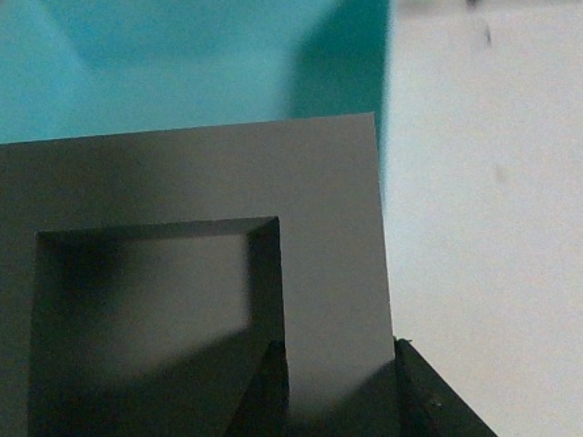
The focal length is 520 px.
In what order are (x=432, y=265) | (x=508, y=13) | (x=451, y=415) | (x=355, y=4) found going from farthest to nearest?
(x=508, y=13) → (x=355, y=4) → (x=432, y=265) → (x=451, y=415)

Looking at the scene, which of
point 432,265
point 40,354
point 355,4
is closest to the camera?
point 40,354

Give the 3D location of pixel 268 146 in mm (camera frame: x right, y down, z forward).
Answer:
(-5, -14, 103)

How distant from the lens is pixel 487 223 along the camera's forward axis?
14.23 inches

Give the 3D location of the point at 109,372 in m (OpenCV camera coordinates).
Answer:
(-0.038, 0.032, 0.106)

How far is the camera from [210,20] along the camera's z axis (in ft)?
1.450

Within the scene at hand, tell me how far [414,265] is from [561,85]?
0.188 m

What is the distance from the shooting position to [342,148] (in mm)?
102

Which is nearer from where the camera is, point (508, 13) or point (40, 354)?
point (40, 354)

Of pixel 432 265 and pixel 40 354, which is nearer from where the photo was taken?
pixel 40 354

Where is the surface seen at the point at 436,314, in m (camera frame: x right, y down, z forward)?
(0.093, 0.062, 0.337)

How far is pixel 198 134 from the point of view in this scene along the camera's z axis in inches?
4.13

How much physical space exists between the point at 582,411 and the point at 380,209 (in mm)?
270

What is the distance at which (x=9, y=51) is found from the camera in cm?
42.0

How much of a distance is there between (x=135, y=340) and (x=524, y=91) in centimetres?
39.0

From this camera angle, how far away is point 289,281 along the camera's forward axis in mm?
96

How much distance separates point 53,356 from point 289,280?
0.165 feet

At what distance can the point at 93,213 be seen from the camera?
101 mm

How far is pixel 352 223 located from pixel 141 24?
16.59 inches

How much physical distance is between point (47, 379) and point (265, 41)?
0.399 metres

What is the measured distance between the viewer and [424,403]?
0.256 feet

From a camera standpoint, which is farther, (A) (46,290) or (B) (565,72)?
(B) (565,72)

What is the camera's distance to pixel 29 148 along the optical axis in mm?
106
